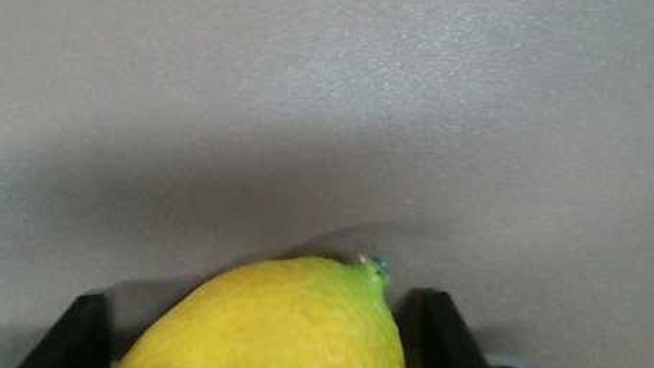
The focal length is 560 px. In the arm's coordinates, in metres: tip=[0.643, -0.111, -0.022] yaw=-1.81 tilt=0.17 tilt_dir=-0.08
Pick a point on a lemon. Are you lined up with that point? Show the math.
Lemon: at (270, 358)
Spot straight below the gripper: (265, 304)
Error right in the image ~ 0.006 m
Error up in the image ~ 0.006 m (measured in the arm's xy plane; from this camera angle, the point appears below the landing spot)
Image right, in the arm's axes = (cos(yaw), sin(yaw)) = (cos(-1.81), sin(-1.81)) = (-0.237, -0.972)
Image up, in the arm's axes = (-sin(yaw), cos(yaw)) = (0.972, -0.237)
Move = error right * image right + error up * image up = 0.006 * (-0.237, -0.972) + 0.006 * (0.972, -0.237) = (0.004, -0.007) m
New position = tip + move = (0.643, -0.111) + (0.004, -0.007) = (0.647, -0.118) m
Length of the move = sqrt(0.004**2 + (-0.007)**2) = 0.008 m
Lined up (within 0.02 m)? 0.008 < 0.02, so yes
